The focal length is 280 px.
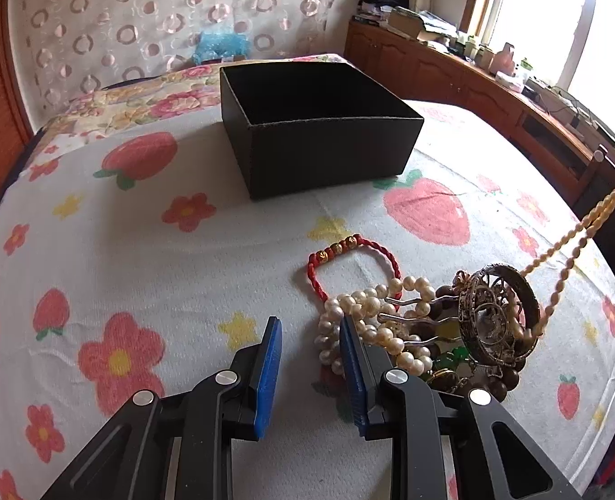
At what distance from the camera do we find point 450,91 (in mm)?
1175

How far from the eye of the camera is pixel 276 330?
11.2 cm

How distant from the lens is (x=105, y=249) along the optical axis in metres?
0.145

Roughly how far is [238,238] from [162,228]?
52 millimetres

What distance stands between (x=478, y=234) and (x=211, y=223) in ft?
0.645

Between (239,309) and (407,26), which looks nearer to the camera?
(239,309)

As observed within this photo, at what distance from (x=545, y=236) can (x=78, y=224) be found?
416mm

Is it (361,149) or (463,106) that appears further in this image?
(463,106)

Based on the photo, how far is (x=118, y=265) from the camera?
141mm

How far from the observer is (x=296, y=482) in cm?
8.9

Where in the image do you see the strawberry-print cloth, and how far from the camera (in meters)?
[131, 242], 0.151 meters

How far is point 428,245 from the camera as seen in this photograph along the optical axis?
0.177 metres

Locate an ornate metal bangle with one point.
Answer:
(499, 314)

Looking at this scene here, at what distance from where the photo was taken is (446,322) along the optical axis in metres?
0.123

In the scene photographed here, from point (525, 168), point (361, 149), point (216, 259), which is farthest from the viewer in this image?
point (525, 168)

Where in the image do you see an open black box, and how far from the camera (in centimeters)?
(321, 129), 15.3 centimeters

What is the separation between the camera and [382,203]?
195 millimetres

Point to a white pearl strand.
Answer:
[357,310]

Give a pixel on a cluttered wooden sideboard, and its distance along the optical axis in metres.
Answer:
(493, 84), 0.924 metres

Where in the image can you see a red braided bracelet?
[357, 260]

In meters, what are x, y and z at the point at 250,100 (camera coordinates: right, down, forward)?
(-0.053, -0.140, 0.230)

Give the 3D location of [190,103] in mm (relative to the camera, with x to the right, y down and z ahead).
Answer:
(-422, -527, 839)

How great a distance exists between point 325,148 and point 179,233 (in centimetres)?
10.5
